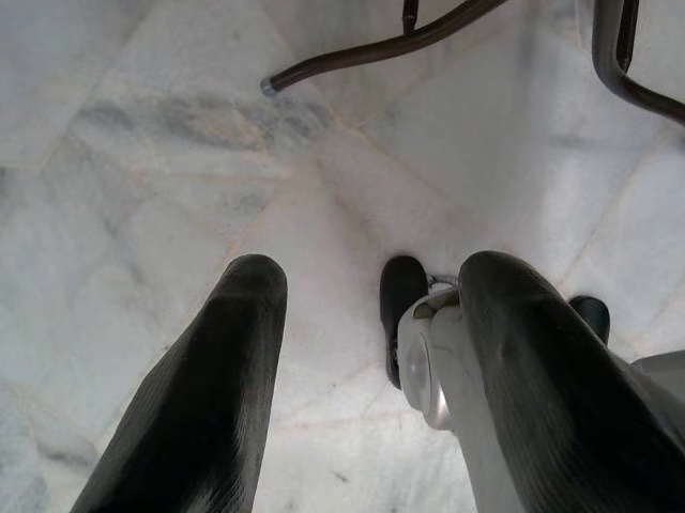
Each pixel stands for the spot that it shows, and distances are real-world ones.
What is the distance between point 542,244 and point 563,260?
40mm

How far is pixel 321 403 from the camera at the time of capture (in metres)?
0.651

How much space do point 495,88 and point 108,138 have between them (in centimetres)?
57.0

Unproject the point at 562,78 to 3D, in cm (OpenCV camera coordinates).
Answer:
(31.2, -25.5, 62.6)

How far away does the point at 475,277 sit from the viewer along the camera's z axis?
92 millimetres

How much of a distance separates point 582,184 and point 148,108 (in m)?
0.645

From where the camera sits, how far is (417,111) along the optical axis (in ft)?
2.061

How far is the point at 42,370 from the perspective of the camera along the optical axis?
26.16 inches

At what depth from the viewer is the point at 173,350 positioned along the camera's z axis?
0.068 meters

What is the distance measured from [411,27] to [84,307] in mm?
602

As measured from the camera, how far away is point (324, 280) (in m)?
0.643

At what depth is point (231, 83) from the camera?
24.93 inches

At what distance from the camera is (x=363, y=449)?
2.140 ft

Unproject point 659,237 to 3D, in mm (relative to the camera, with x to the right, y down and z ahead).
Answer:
(458, -25, 635)

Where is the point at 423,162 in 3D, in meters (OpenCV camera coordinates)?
(0.111, -0.133, 0.632)

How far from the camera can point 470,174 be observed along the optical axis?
2.072 feet

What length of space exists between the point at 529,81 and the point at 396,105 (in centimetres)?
19.4

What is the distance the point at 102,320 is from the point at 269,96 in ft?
1.370
